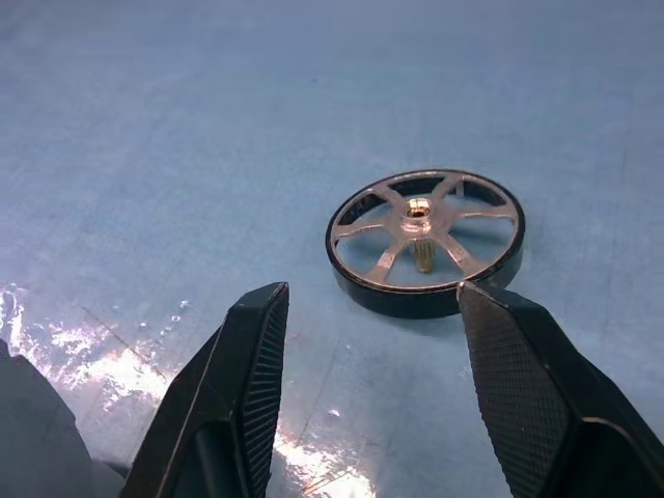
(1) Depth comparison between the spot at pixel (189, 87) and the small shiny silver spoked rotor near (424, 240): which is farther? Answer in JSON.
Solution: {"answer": "spot at pixel (189, 87)"}
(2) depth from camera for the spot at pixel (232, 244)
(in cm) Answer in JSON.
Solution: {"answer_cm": 24.2}
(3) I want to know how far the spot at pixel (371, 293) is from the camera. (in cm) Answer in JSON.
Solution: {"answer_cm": 17.6}
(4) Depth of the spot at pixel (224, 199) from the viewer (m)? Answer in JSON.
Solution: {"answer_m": 0.264}
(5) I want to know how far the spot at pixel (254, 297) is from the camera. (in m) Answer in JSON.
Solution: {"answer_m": 0.089}
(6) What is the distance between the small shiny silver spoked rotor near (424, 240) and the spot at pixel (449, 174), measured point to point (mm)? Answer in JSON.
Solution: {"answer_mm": 43}
